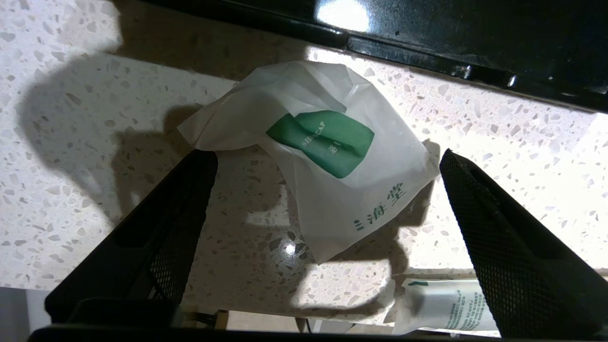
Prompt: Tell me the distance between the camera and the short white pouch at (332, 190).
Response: About 106 mm

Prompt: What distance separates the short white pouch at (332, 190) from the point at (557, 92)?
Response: About 107 mm

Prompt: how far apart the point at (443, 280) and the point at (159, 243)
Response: About 144 mm

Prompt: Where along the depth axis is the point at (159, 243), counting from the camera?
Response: About 76 mm

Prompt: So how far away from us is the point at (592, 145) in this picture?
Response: About 142 mm

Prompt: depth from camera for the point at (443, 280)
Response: About 162 mm

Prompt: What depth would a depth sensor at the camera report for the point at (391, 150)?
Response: About 111 mm

